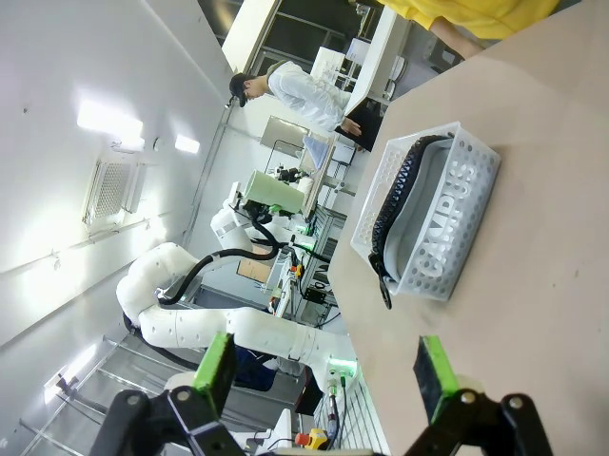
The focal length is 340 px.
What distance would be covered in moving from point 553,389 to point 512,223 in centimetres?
18.0

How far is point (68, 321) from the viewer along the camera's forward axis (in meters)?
2.474

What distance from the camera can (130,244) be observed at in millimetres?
3407

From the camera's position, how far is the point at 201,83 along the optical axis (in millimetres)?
3759

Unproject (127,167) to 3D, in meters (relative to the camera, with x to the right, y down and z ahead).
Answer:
(-1.591, -0.603, 2.778)

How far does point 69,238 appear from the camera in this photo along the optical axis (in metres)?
2.226

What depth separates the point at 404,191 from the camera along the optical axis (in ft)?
1.304

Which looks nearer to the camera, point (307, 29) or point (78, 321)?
point (78, 321)

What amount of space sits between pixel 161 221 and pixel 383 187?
4011mm

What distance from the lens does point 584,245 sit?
0.690 feet

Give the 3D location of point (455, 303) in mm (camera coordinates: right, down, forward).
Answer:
(178, 82, 378)

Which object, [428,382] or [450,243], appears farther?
[450,243]

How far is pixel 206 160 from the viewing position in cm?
509.5

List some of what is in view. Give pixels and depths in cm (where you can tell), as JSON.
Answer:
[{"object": "cup", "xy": [275, 191]}, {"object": "pouch", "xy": [447, 229], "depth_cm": 37.3}]

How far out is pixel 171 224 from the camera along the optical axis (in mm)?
4567

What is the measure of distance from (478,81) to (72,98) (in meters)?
2.248

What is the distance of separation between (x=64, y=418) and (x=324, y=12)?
6.191 metres

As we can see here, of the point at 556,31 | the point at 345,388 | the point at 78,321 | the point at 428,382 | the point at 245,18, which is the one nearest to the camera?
the point at 428,382
